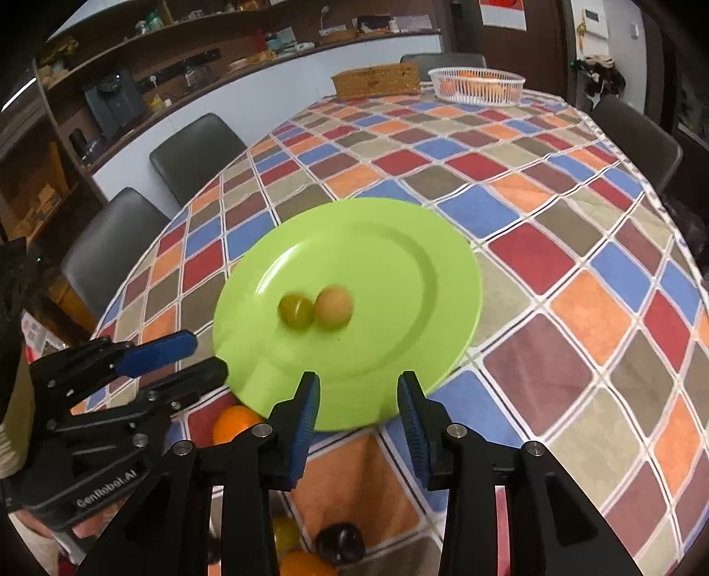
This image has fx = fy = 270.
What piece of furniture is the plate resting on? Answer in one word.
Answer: Table
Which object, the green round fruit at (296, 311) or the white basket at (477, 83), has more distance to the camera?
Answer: The white basket
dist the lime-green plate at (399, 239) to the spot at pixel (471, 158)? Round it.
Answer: About 21cm
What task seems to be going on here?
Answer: A gripper seems to be moving small round fruits onto or off a plate.
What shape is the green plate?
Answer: Round and flat
